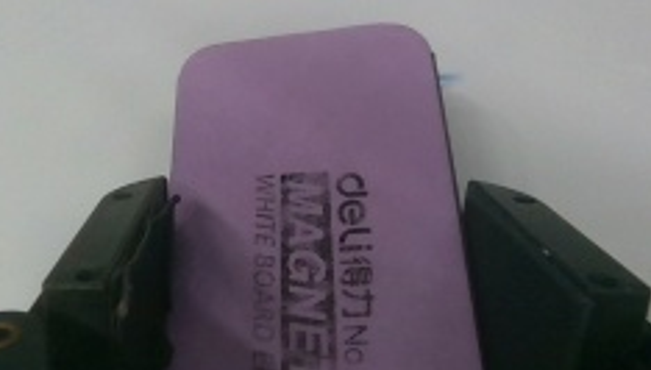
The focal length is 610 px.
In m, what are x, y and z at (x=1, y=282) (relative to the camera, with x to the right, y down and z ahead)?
(-0.076, 0.023, 0.134)

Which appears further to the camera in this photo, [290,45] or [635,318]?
[290,45]

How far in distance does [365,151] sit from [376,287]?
22 millimetres

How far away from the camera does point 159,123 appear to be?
0.497 ft

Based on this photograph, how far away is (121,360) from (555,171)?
104 millimetres

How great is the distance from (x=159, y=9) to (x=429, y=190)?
11.3 centimetres

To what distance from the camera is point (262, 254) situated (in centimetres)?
8.8

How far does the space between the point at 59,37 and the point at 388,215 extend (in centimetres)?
12.6

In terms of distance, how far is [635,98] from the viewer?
0.474 ft

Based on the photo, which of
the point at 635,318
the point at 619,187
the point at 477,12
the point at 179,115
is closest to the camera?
the point at 635,318

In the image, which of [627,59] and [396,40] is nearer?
[396,40]

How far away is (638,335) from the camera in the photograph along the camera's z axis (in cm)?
7.0

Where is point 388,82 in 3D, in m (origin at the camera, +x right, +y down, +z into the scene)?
(0.010, -0.017, 0.100)

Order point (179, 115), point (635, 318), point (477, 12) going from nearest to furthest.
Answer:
1. point (635, 318)
2. point (179, 115)
3. point (477, 12)

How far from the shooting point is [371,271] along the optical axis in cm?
8.6

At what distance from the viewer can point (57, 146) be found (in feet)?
0.495

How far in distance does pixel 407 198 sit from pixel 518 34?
0.272 feet

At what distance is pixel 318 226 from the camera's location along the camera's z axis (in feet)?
0.293

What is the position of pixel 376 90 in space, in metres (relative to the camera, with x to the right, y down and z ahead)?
(0.008, -0.015, 0.099)

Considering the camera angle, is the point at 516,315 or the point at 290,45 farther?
the point at 290,45

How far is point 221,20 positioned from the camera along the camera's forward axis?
0.544 ft

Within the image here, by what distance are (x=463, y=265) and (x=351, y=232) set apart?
0.052 feet

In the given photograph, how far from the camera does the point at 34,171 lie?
0.485ft
